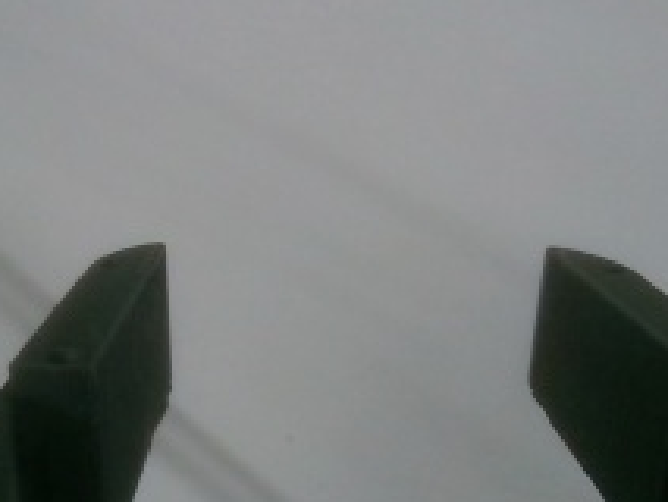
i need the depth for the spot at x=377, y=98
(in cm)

I'd say 33 centimetres.

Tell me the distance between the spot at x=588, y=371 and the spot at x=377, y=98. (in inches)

About 10 inches apart.

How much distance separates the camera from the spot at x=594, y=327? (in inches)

Close to 3 inches.

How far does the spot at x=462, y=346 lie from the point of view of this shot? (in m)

About 0.25 metres from the camera.

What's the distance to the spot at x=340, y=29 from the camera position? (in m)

That's 0.36 metres.

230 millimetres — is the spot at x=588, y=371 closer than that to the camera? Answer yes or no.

yes

